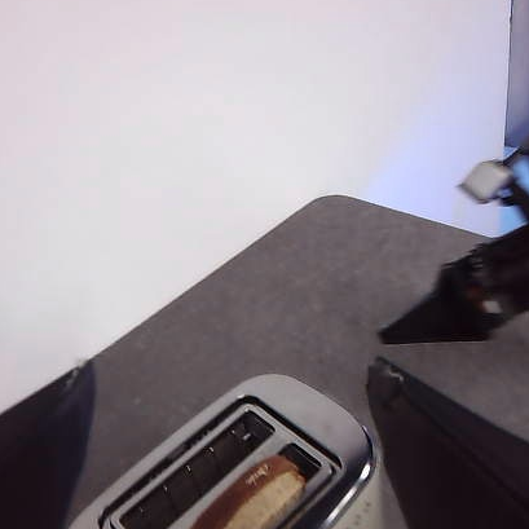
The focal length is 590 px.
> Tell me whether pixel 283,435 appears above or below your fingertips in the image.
Below
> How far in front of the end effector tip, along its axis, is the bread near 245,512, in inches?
7.8 inches
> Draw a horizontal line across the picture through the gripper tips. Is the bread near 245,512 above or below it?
Below
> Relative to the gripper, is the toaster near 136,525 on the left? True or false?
True
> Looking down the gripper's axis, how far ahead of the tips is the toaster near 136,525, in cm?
23.8 centimeters
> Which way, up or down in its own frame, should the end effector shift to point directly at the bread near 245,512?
Down
